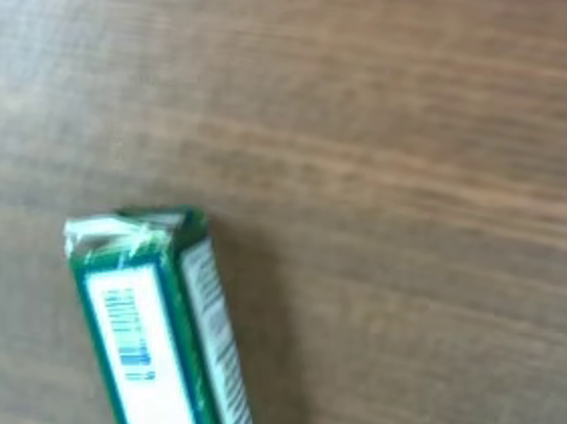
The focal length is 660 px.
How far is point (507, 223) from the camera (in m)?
0.153
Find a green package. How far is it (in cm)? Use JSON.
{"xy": [140, 251], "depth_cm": 13.8}
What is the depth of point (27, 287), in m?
0.186
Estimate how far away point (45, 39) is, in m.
0.166
